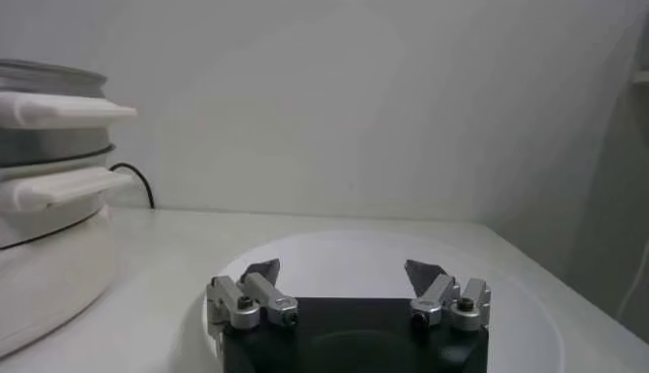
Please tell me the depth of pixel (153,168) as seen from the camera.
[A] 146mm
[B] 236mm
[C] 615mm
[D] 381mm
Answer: [C]
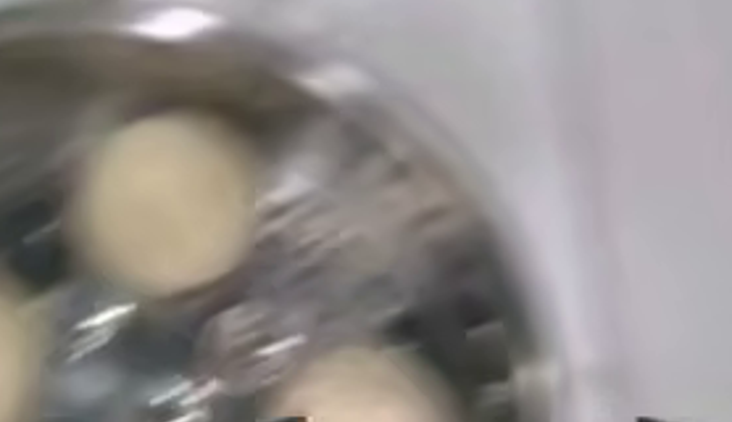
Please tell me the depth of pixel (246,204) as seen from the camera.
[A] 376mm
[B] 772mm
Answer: [A]
